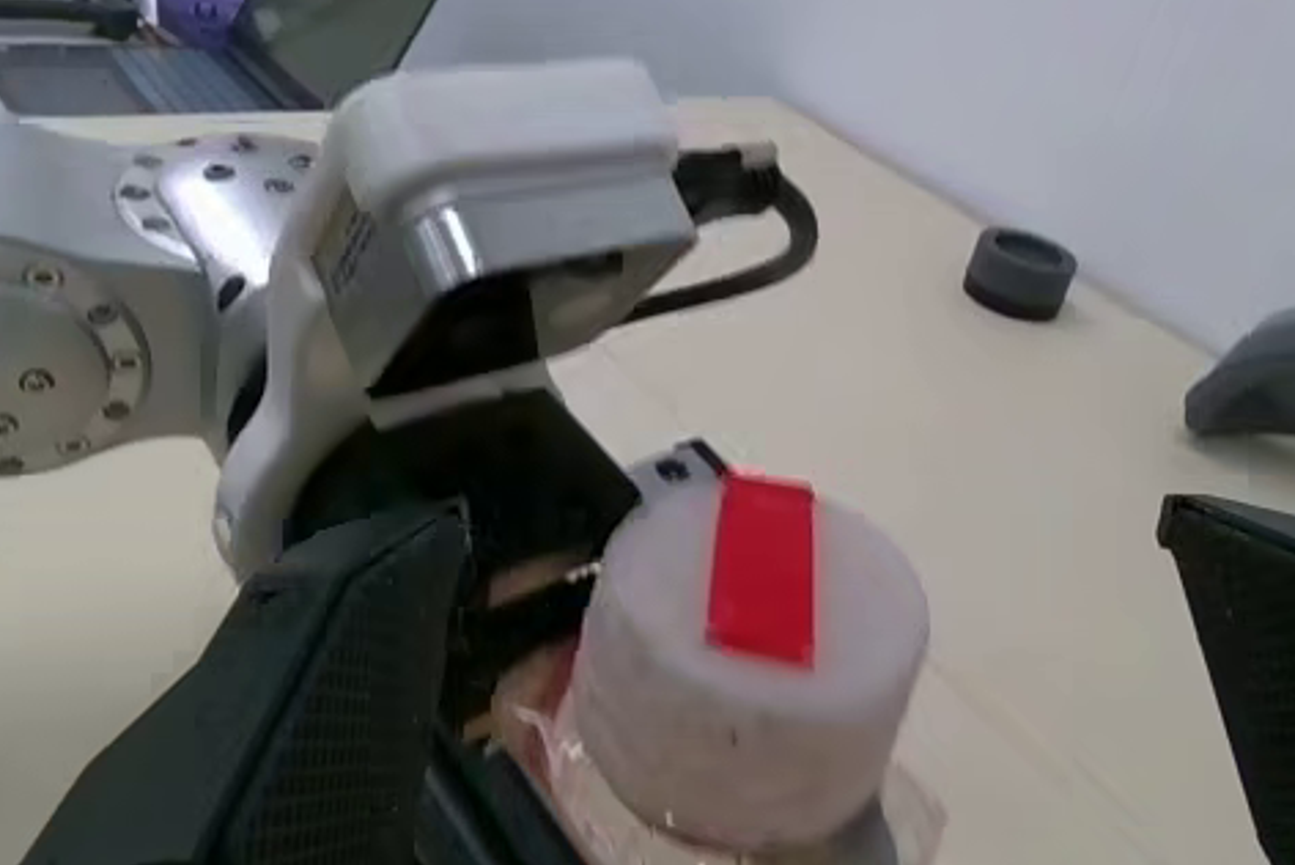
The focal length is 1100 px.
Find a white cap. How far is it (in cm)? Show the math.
Pixel: (731, 748)
Edges: (586, 618), (903, 714)
Size in pixels = sqrt((903 - 586)^2 + (714 - 618)^2) = 331 px
True size ≈ 3.4 cm
Distance = focal length * true size / size in pixels = 1100 * 3.4 / 331 = 11.3 cm
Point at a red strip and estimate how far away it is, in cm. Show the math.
Pixel: (761, 575)
Edges: (711, 572), (813, 572)
Size in pixels = 813 - 711 = 102 px
True size ≈ 1.1 cm
Distance = focal length * true size / size in pixels = 1100 * 1.1 / 102 = 11.9 cm
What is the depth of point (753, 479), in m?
0.127
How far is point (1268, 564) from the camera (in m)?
0.086
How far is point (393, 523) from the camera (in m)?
0.093
